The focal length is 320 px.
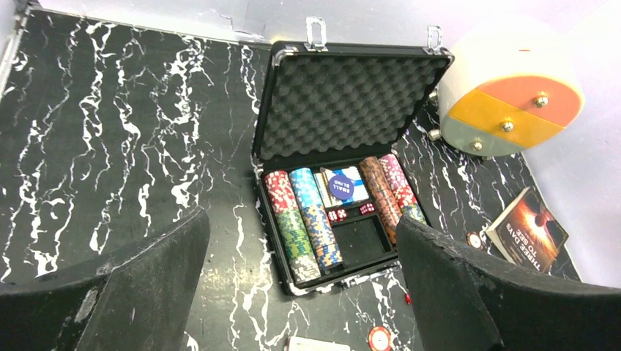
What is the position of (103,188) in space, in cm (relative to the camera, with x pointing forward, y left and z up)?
(46.0, 29.4, -1.4)

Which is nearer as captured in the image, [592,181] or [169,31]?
[169,31]

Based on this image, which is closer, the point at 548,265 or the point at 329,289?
the point at 329,289

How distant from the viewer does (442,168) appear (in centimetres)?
71.3

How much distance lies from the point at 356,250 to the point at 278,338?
0.615ft

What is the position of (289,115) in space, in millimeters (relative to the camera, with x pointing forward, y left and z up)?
(465, 22, 92)

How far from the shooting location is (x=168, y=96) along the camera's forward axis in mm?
560

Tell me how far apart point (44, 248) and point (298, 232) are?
0.336 meters

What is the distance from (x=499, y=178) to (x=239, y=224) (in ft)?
2.095

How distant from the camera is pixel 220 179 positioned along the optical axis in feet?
1.725

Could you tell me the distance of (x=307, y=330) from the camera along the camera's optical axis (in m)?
0.469

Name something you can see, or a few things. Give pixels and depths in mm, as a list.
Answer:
- blue disc [342,186]: 551 mm

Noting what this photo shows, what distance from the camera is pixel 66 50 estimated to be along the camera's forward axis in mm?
533

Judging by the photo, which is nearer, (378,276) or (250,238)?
(250,238)

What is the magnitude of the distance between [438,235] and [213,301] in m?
0.409

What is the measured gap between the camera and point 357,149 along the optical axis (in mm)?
599

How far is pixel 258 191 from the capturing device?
515 mm

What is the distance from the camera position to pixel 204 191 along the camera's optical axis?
0.509m
